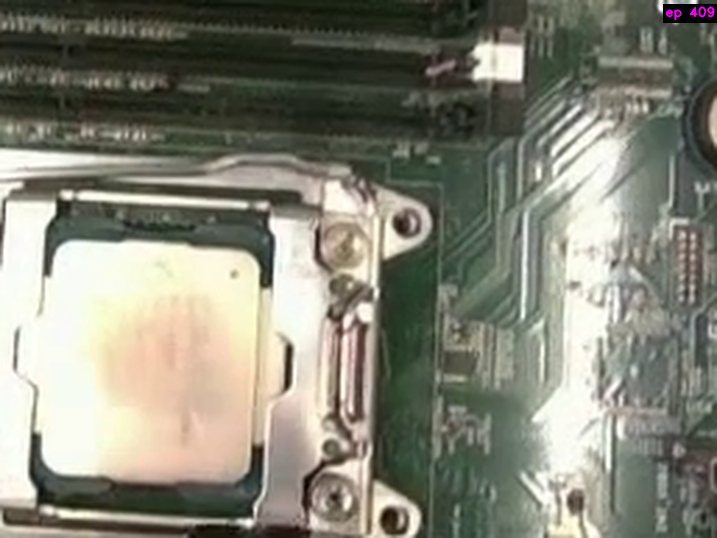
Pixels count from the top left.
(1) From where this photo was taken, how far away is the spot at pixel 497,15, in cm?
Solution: Around 20.3 cm.
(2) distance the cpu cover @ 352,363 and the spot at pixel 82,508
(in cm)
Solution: Around 5.7 cm.
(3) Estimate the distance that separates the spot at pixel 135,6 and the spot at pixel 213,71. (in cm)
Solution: Around 1.9 cm.
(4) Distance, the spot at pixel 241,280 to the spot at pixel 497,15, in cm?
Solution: Around 6.7 cm.
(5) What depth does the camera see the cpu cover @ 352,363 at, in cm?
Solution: Around 21.0 cm.
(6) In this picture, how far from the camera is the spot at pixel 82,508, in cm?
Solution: Around 20.4 cm.
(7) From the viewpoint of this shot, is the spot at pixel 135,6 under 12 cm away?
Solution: No.
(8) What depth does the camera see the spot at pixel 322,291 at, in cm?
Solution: Around 20.8 cm.
